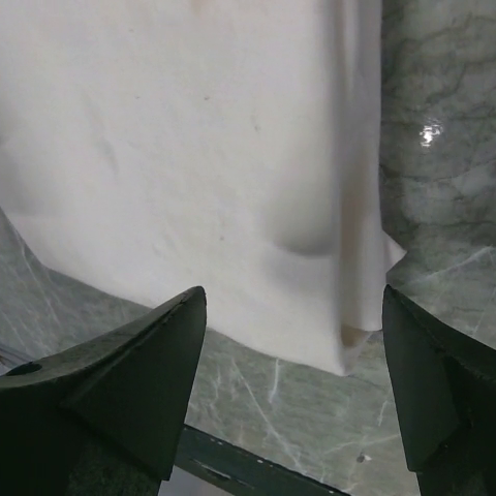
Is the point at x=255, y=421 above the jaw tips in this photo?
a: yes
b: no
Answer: b
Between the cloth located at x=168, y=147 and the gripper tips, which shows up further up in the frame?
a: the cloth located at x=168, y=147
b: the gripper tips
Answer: a
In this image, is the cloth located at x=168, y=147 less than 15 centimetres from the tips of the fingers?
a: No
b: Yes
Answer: b
